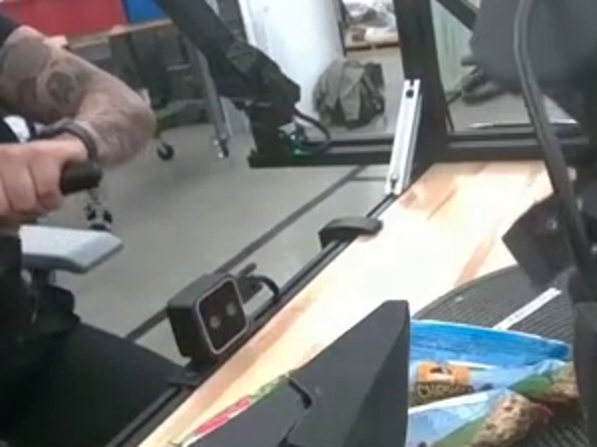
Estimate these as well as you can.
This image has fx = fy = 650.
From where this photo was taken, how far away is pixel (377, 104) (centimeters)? About 398.3 centimeters.
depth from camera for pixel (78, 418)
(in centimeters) It's roughly 72.2 centimeters from the lens.
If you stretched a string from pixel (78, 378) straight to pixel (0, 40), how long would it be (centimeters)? Just about 40.9 centimeters.
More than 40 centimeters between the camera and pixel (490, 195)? Yes
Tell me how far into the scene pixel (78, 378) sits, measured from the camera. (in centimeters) Estimated at 74.5 centimeters.
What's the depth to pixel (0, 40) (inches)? It's 33.1 inches away.
